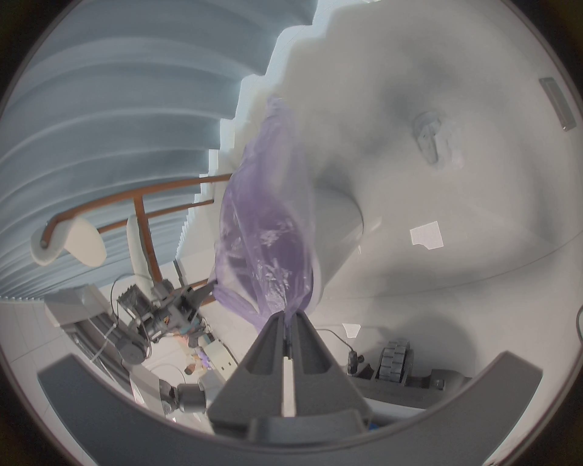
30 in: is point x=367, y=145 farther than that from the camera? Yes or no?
No.
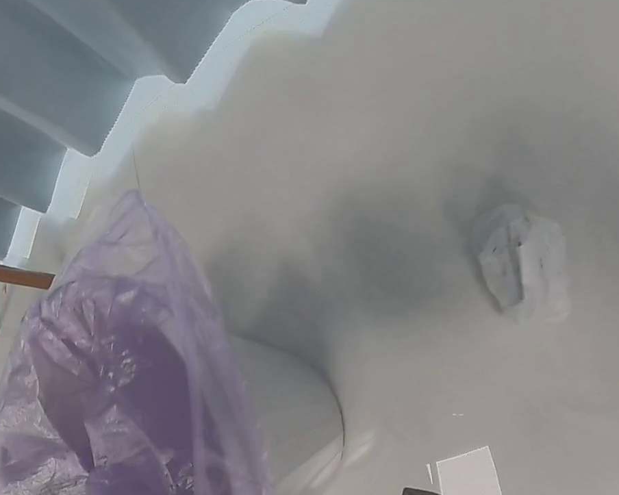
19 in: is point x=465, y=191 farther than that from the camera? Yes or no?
No.
